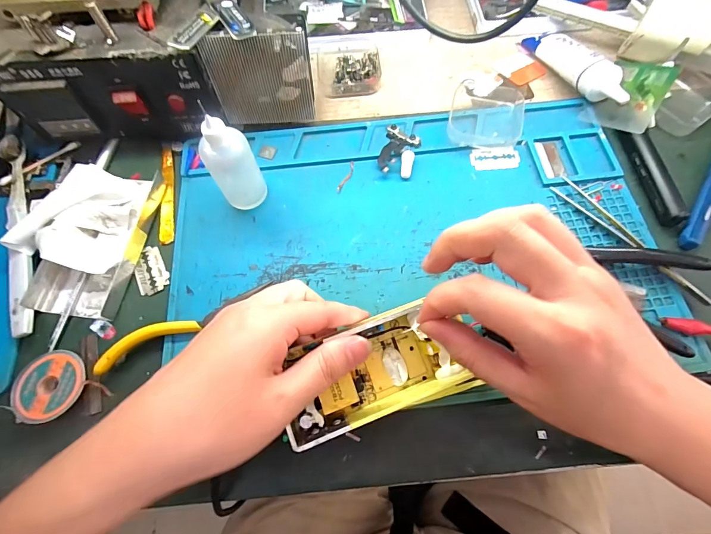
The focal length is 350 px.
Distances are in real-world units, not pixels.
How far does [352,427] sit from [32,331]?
0.245 meters

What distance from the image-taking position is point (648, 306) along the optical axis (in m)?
0.257

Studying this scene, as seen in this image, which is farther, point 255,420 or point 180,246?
point 180,246

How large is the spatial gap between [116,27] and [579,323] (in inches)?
13.80

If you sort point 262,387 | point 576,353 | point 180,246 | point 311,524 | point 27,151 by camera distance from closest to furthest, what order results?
1. point 576,353
2. point 262,387
3. point 180,246
4. point 27,151
5. point 311,524

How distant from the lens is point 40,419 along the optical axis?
22.7 centimetres

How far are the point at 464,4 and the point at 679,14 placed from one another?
0.660 feet

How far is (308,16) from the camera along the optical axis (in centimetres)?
38.9

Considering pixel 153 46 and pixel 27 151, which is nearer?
pixel 153 46

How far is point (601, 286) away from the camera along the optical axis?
0.160m

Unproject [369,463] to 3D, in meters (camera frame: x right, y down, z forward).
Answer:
(0.009, 0.126, 0.225)

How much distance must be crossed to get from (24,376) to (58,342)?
0.028m

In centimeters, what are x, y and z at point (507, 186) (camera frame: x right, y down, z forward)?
(13.1, -6.9, 30.3)

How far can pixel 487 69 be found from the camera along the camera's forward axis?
1.179 ft

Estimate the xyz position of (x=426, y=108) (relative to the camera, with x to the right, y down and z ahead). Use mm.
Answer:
(68, -153, 340)

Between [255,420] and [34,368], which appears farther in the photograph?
[34,368]

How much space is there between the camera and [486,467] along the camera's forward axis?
22.5cm

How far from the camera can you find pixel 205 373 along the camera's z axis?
164 millimetres

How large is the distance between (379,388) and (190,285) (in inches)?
6.41

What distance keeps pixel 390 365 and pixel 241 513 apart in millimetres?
294

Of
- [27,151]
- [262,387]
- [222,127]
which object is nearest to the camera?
[262,387]

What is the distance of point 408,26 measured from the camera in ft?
1.257

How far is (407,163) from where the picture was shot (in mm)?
306
